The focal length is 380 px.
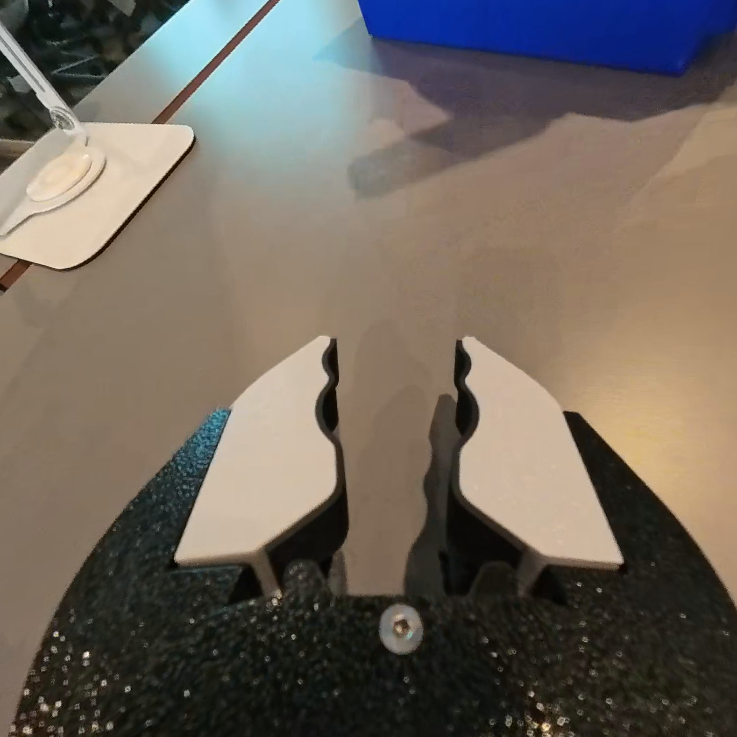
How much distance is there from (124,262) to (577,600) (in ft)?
1.10

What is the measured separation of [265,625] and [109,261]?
0.32 meters

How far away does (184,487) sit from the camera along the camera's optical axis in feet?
0.25

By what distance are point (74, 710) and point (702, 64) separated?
0.37 meters

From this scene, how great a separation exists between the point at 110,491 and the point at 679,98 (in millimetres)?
383

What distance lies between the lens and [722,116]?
19.3 centimetres

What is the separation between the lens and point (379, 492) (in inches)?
6.27

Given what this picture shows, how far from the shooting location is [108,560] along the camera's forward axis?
65 millimetres

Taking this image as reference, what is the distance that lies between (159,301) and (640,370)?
0.28 meters

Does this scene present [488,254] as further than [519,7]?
No

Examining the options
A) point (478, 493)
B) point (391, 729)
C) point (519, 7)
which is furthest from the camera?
point (519, 7)

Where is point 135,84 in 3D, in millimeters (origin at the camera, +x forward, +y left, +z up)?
(446, 259, 321)

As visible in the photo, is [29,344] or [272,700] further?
[29,344]

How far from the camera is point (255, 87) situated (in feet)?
1.20

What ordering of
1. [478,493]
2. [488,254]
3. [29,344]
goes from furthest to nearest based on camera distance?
1. [29,344]
2. [488,254]
3. [478,493]

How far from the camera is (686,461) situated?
13.0 cm

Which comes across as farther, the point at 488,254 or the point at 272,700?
the point at 488,254

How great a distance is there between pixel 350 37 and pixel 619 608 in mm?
468

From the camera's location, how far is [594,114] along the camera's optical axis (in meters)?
0.22

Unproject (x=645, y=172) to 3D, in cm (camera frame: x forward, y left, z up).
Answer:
(19.2, -15.1, 10.7)

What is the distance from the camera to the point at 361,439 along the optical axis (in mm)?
172

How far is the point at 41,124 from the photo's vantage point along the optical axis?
230.3 cm

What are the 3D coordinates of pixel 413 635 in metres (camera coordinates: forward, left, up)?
(0.051, -0.006, -0.036)
